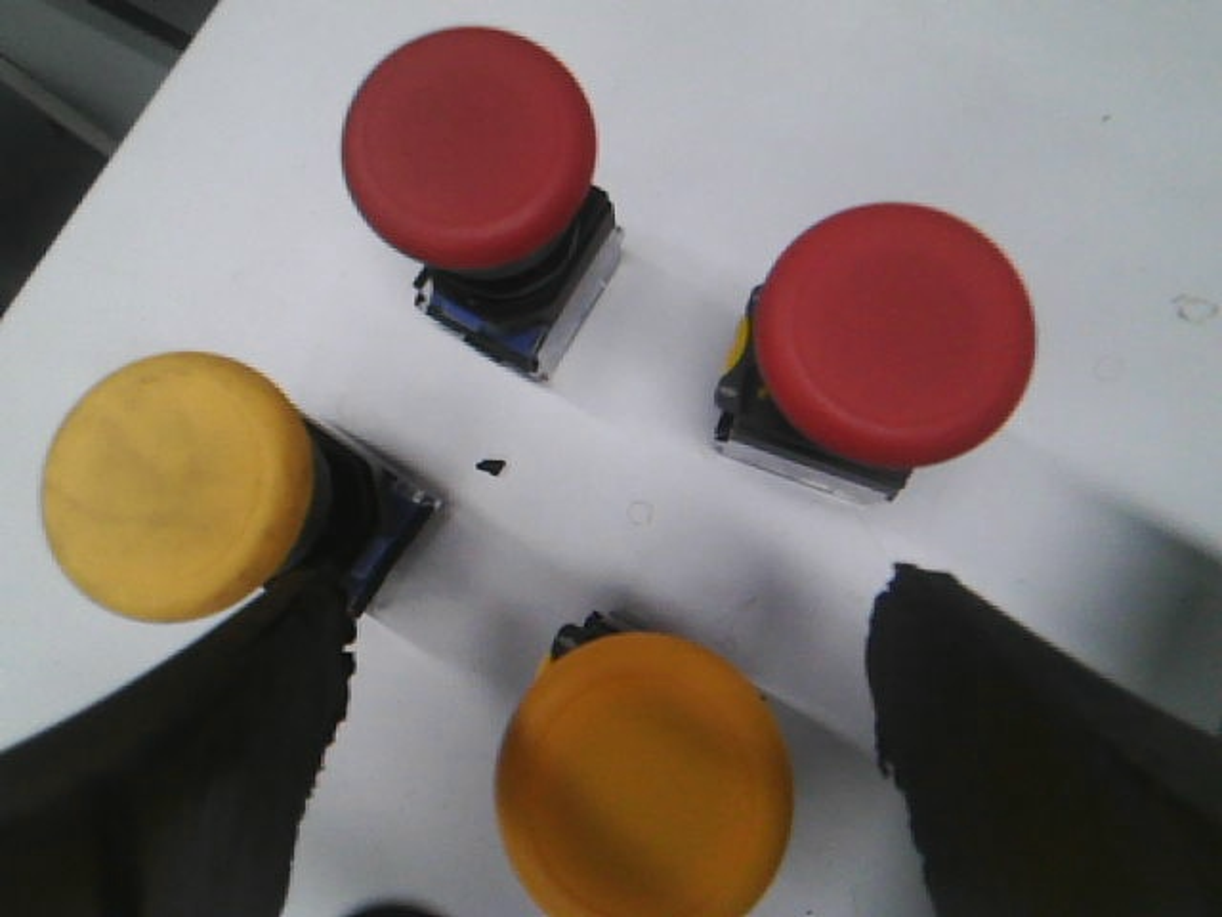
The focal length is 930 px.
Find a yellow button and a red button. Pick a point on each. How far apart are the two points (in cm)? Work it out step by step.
Yellow button: pixel (180, 467), depth ≈ 13.0 cm
Red button: pixel (892, 316), depth ≈ 13.0 cm
Offset in the image plane ≈ 10.1 cm
Depth offset = 13.0 - 13.0 = 0.0 cm
Distance = sqrt(offset in the image plane^2 + depth offset^2) = sqrt(10.1^2 + 0.0^2) = 10.1 cm
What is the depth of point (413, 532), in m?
0.186
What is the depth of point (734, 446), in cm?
18.3
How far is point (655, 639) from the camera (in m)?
0.126
